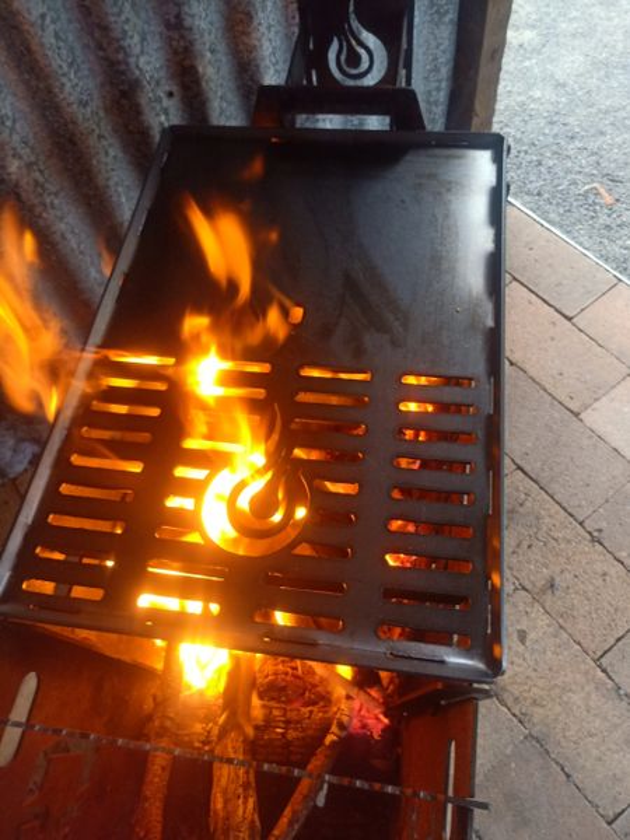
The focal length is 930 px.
Prompt: What's the distance from my viewpoint to the burning firewood at pixel 156,759?
Response: 80.1 cm

